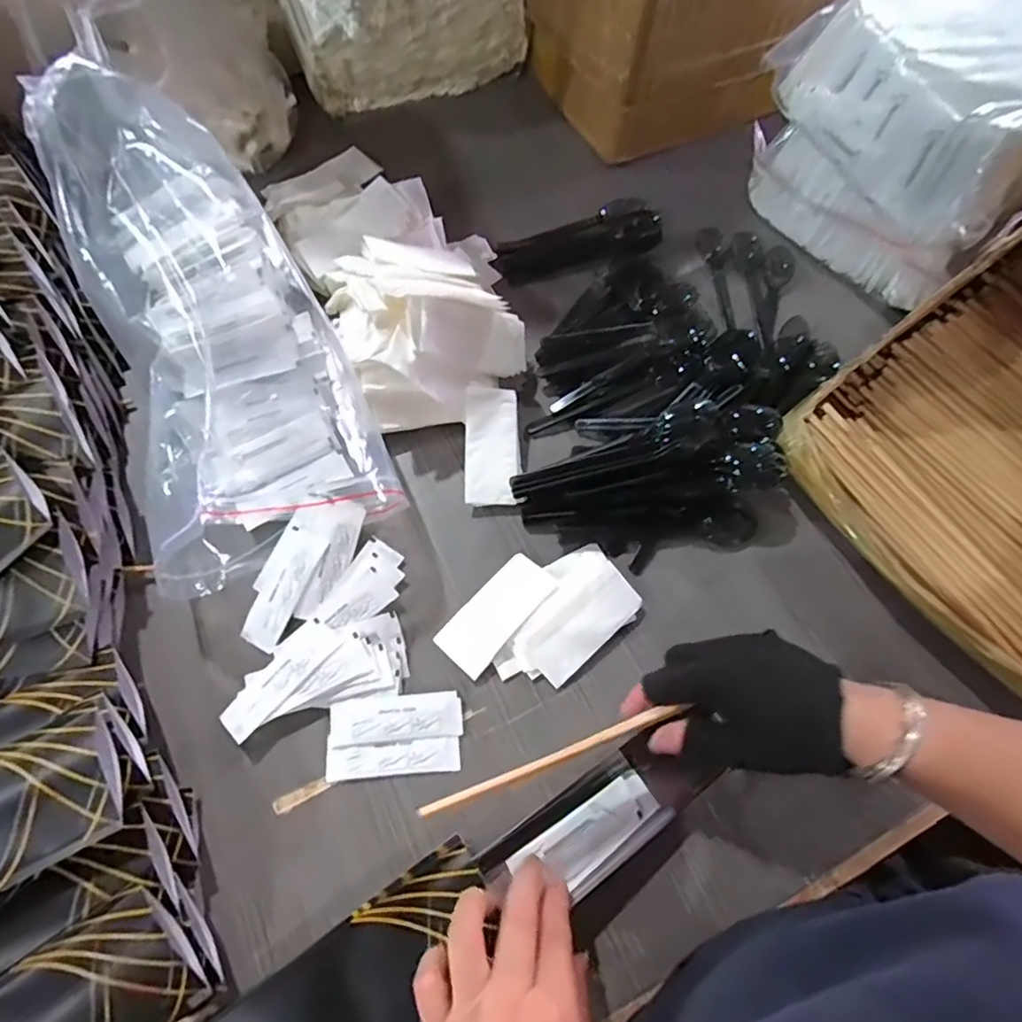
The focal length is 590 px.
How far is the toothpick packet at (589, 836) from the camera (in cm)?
37.9
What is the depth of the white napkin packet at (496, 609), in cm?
45.3
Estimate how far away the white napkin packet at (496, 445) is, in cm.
49.5
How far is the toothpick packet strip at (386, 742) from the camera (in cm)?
41.6
